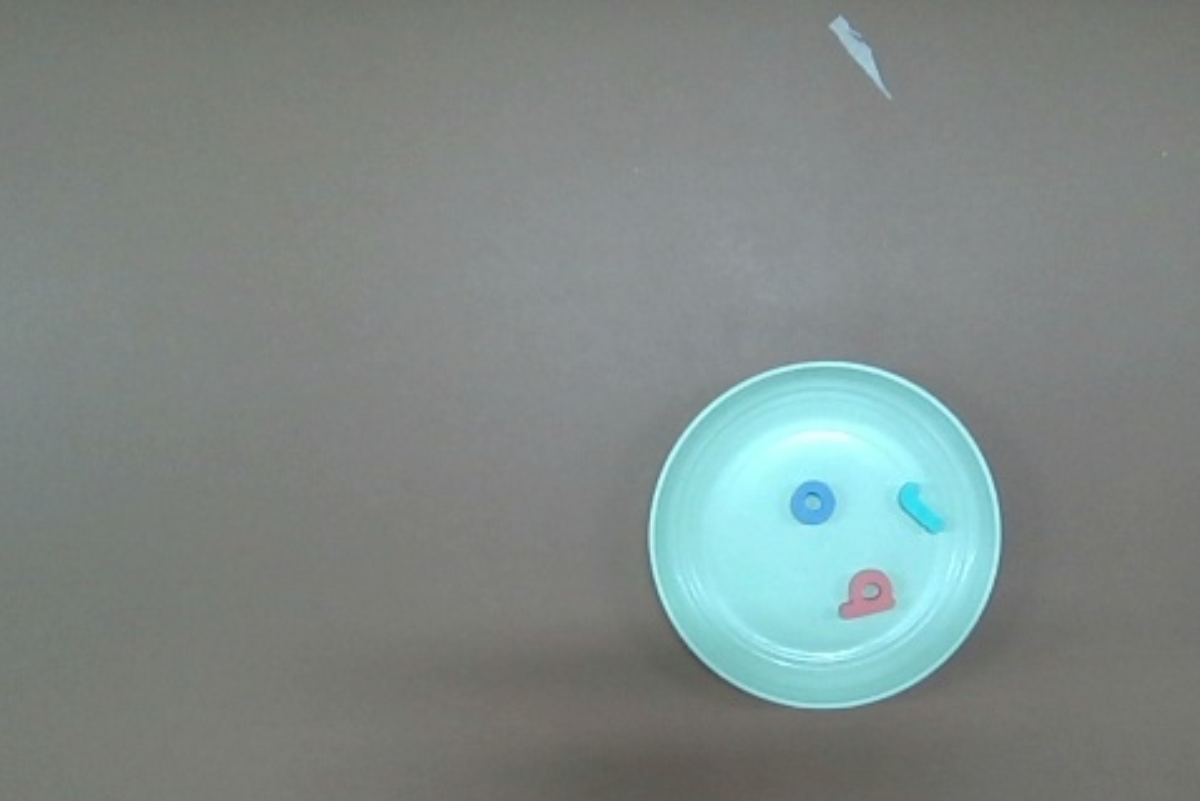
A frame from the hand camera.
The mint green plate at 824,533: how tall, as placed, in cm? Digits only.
2.3
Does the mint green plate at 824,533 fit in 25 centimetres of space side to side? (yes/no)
yes
